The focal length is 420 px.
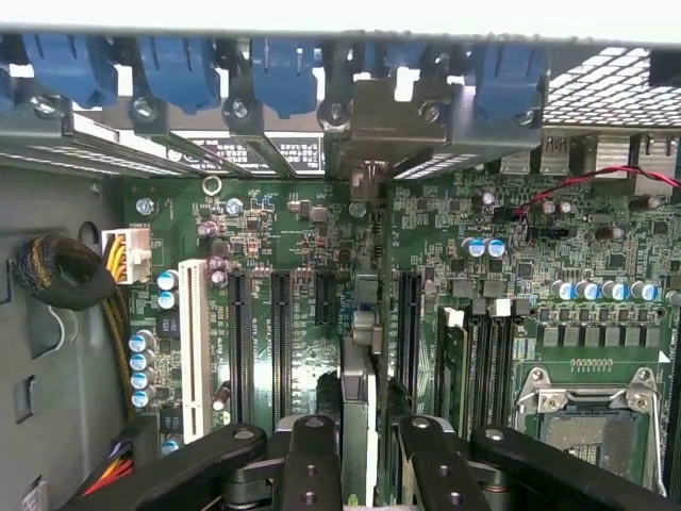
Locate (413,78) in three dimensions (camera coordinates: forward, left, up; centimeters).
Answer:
(8.8, -1.6, 3.8)

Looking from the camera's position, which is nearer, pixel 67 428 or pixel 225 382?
pixel 67 428

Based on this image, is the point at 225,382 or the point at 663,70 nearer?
the point at 663,70

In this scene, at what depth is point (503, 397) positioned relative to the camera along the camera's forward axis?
21.2cm

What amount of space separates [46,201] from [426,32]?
159mm

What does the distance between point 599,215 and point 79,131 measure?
0.713 ft

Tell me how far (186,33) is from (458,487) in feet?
0.27

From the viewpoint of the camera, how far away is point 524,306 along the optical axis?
0.21 meters

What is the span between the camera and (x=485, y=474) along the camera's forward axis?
0.09 metres

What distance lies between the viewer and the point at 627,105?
0.431 feet

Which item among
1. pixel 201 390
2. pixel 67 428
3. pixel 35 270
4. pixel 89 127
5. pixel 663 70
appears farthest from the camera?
pixel 201 390

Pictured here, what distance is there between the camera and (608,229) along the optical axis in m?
0.20

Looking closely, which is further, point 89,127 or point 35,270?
point 35,270

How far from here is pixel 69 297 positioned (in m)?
0.14

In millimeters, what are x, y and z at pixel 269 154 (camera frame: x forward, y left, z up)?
(125, 21, 32)

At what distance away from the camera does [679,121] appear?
15.2cm

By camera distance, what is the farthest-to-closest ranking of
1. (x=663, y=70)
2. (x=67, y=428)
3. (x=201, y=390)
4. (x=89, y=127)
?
(x=201, y=390) > (x=67, y=428) > (x=89, y=127) > (x=663, y=70)

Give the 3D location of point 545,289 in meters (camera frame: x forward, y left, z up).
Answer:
(0.207, -0.102, -0.014)

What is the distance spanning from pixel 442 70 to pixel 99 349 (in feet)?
0.61

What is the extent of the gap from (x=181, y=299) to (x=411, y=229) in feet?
0.37

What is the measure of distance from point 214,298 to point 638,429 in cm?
22.7

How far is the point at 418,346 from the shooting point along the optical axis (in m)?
0.21

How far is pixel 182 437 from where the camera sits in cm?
20.7
